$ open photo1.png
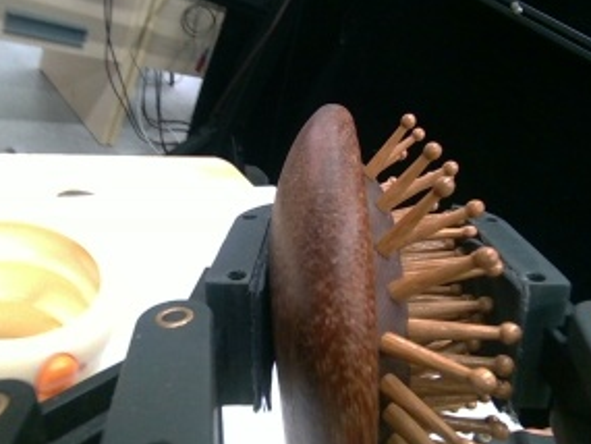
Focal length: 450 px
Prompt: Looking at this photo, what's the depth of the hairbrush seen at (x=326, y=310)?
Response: 7.1 cm.

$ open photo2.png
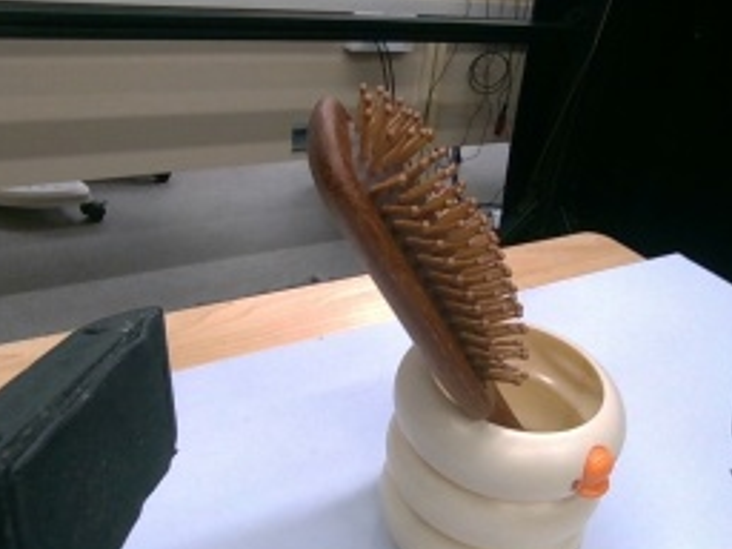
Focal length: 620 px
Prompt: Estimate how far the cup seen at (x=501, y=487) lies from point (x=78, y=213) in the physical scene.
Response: 188.7 cm.

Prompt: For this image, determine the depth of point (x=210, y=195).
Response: 206.5 cm.

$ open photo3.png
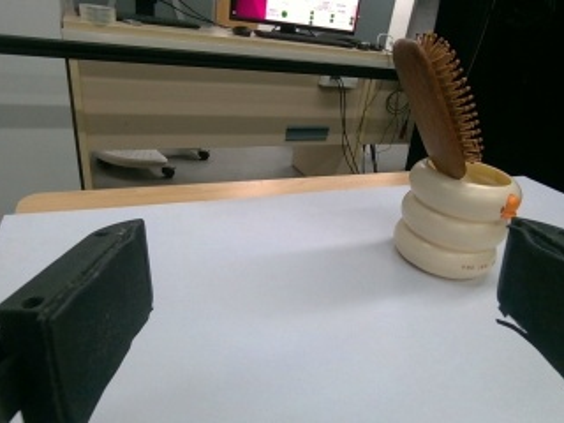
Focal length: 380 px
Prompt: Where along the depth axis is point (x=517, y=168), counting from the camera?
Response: 149.4 cm.

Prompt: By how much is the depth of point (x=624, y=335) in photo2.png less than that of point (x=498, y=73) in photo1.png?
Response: 60.0 cm.

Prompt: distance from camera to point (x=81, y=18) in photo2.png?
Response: 91.1 cm.

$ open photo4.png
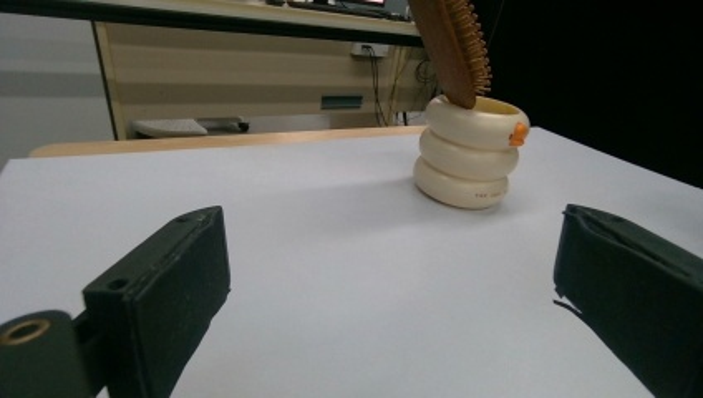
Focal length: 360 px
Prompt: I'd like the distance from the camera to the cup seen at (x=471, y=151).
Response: 34.1 cm.

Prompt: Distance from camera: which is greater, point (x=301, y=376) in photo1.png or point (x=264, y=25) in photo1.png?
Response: Point (x=264, y=25) in photo1.png.

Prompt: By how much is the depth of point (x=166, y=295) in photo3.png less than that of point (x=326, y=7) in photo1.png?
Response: 106.5 cm.

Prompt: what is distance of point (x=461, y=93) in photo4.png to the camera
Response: 32.1 cm.

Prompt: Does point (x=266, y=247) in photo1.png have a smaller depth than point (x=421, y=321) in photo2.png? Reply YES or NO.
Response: YES.

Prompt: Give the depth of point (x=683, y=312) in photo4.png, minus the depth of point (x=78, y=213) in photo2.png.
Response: -181.2 cm.

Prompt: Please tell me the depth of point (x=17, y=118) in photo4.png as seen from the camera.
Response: 111.6 cm.

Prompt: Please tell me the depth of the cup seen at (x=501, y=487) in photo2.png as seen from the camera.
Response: 24.0 cm.

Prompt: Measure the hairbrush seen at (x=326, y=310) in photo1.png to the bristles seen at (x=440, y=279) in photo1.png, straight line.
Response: 2.8 cm.

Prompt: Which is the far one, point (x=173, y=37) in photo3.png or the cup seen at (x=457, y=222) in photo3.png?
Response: Point (x=173, y=37) in photo3.png.

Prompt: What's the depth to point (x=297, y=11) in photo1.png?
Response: 132.7 cm.

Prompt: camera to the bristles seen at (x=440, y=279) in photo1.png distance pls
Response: 8.6 cm.

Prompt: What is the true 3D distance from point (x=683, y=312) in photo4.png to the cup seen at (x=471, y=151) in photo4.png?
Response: 29.2 cm.

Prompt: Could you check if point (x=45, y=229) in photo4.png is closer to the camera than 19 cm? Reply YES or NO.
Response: NO.

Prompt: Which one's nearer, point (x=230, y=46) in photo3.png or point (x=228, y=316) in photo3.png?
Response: Point (x=228, y=316) in photo3.png.

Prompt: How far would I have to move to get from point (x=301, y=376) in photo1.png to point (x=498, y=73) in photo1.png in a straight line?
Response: 119.8 cm.

